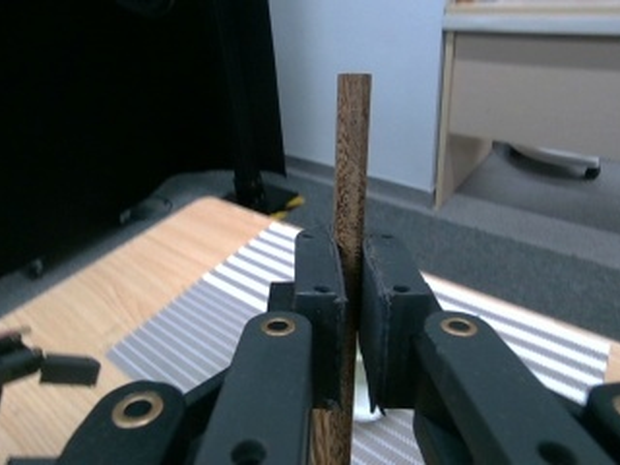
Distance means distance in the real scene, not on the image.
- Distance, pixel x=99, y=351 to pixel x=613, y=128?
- 1.39 meters
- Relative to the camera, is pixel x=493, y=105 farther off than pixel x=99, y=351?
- yes
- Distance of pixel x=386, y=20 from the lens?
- 1.43 meters
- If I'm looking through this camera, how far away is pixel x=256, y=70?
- 1.56 meters
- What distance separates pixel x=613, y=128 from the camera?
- 1.20 meters
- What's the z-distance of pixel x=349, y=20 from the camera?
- 1.51 meters
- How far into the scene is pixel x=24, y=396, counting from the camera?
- 0.44 meters
